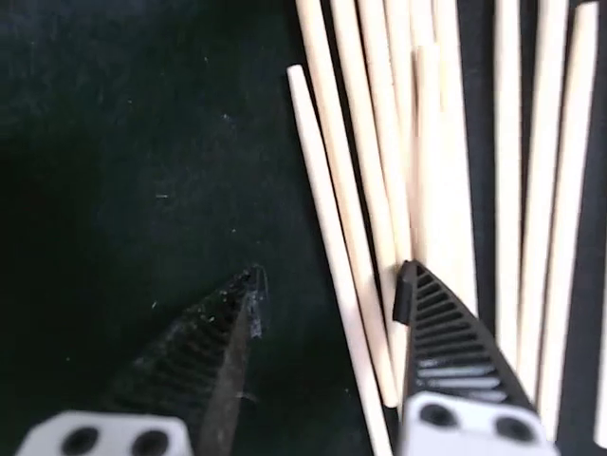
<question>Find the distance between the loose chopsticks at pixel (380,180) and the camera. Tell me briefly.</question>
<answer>Depth: 0.12 meters.</answer>
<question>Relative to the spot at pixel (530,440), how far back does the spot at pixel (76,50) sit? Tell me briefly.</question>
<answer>About 0.04 meters.</answer>
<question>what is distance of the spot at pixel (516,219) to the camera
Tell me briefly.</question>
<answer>Approximately 0.13 meters.</answer>
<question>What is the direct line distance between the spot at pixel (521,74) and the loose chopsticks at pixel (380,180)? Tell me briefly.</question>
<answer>Looks like 0.05 meters.</answer>
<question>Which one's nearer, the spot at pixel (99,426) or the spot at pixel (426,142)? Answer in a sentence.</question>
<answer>The spot at pixel (99,426) is the nearer one.</answer>
